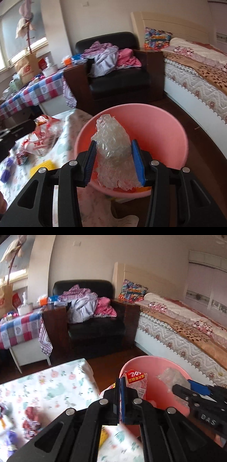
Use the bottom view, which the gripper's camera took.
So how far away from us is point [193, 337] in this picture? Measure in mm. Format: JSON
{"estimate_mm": 660}
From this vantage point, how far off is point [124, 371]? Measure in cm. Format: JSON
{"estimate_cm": 27.0}
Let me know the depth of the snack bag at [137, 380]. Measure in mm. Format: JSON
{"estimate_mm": 132}
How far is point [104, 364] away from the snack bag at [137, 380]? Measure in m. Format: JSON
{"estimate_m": 0.918}
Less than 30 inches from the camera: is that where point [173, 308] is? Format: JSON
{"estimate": false}
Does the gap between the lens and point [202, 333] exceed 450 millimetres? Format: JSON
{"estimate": true}
